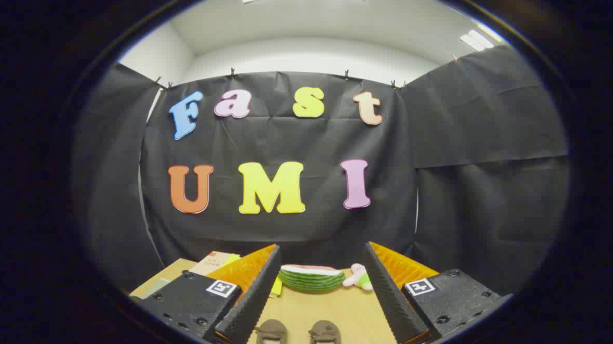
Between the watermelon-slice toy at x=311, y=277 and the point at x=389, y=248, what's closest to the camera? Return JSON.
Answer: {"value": "watermelon-slice toy at x=311, y=277"}
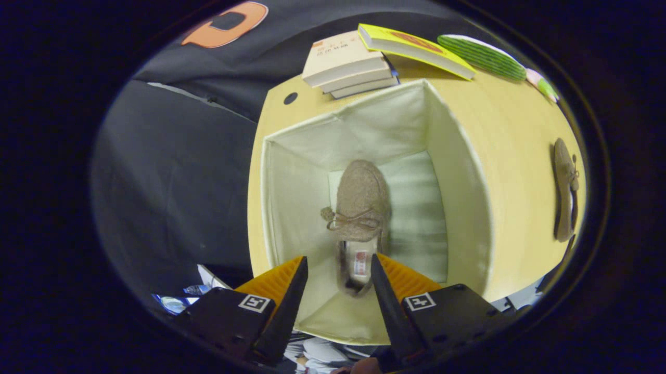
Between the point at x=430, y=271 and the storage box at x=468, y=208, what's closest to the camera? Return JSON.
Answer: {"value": "storage box at x=468, y=208"}
